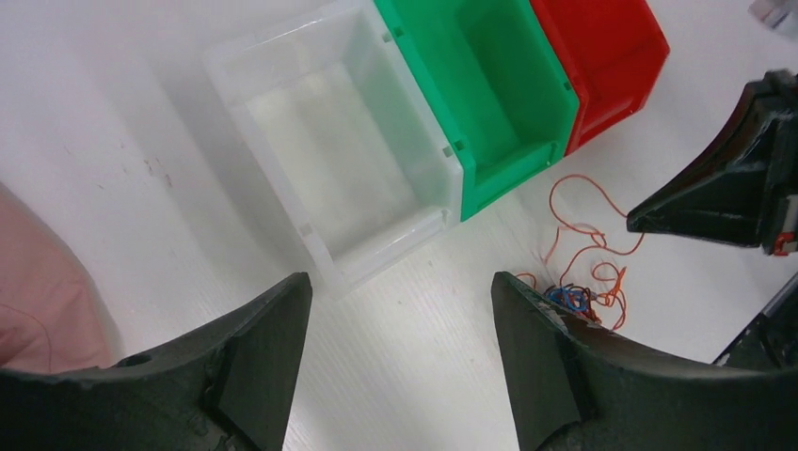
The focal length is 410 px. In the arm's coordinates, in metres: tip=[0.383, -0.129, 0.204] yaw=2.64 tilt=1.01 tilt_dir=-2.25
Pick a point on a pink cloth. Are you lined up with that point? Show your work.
Pink cloth: pixel (51, 329)
Spot straight below the gripper: (345, 274)
Gap right in the picture ≈ -0.184 m
Gap up in the picture ≈ -0.033 m
Picture right, in the arm's axes = (cos(yaw), sin(yaw)) = (cos(2.64), sin(2.64)) = (-0.877, 0.481)
Picture up, in the arm's axes = (-sin(yaw), cos(yaw)) = (-0.481, -0.877)
Move = gap right × picture right + gap up × picture up = -0.184 × (-0.877, 0.481) + (-0.033) × (-0.481, -0.877) = (0.177, -0.060) m
Target = tip + move = (0.383, -0.129) + (0.177, -0.060) = (0.560, -0.189) m
Distance to move = √(0.177² + (-0.060)²) = 0.187 m
Lined up (within 0.02 m)? 0.187 ≥ 0.02, so no
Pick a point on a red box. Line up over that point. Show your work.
Red box: pixel (605, 37)
Spot straight below the gripper: (345, 274)
Gap right in the picture ≈ 0.252 m
Gap up in the picture ≈ 0.228 m
Picture right, in the arm's axes = (cos(yaw), sin(yaw)) = (cos(2.64), sin(2.64)) = (-0.877, 0.481)
Picture up, in the arm's axes = (-sin(yaw), cos(yaw)) = (-0.481, -0.877)
Move = gap right × picture right + gap up × picture up = 0.252 × (-0.877, 0.481) + 0.228 × (-0.481, -0.877) = (-0.331, -0.079) m
Target = tip + move = (0.383, -0.129) + (-0.331, -0.079) = (0.052, -0.208) m
Distance to move = √((-0.331)² + (-0.079)²) = 0.340 m
Lined up before moving (within 0.02 m)? 0.340 ≥ 0.02, so no
